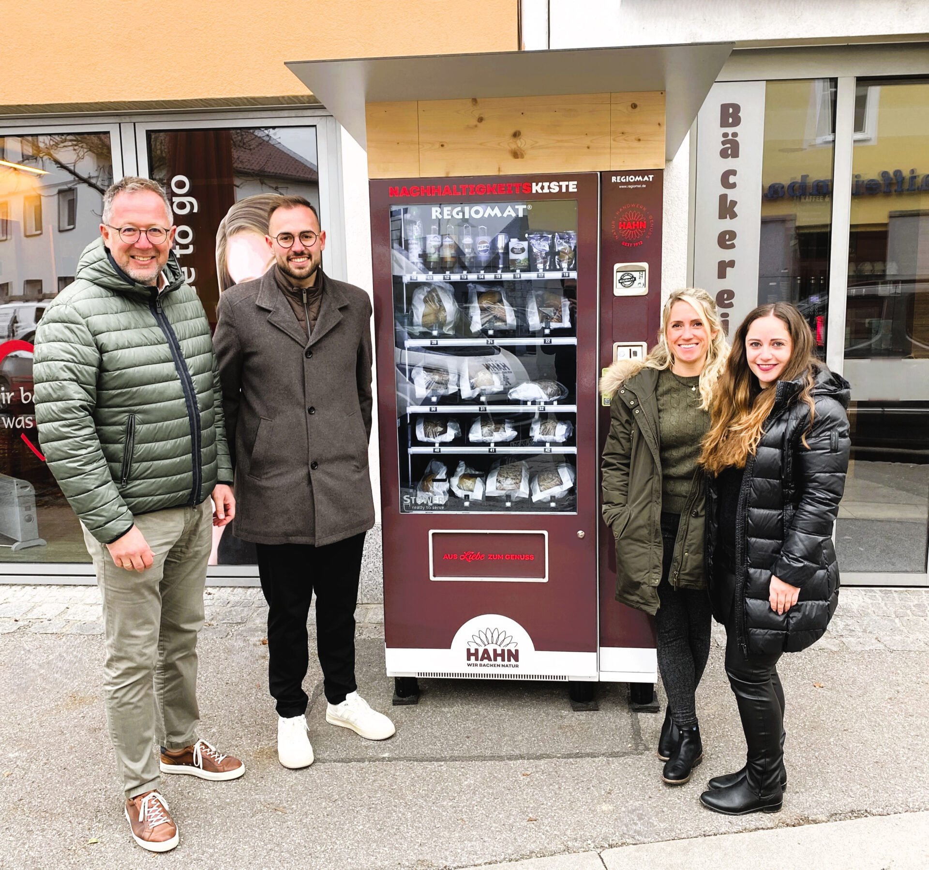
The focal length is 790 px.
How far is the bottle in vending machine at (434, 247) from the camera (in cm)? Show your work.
Edge pixels: (433, 224), (433, 271)
True span ≈ 21.3 cm
Span in pixels = 271 − 224 = 47 px
Distance = focal length × true span ÷ span in pixels = 790 × 21.3 ÷ 47 = 358.0 cm
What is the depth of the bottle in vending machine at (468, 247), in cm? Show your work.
Edge pixels: (466, 222), (469, 271)
True span ≈ 22.2 cm
Span in pixels = √((469 − 466)² + (271 − 222)²) = 49 px
Distance = focal length × true span ÷ span in pixels = 790 × 22.2 ÷ 49 = 357.9 cm
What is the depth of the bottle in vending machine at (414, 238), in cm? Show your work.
Edge pixels: (411, 208), (419, 267)
True span ≈ 26.2 cm
Span in pixels = √((419 − 411)² + (267 − 208)²) = 60 px
Distance = focal length × true span ÷ span in pixels = 790 × 26.2 ÷ 60 = 345.0 cm
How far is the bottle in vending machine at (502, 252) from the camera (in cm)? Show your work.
Edge pixels: (501, 233), (503, 271)
True span ≈ 17.4 cm
Span in pixels = √((503 − 501)² + (271 − 233)²) = 38 px
Distance = focal length × true span ÷ span in pixels = 790 × 17.4 ÷ 38 = 361.7 cm
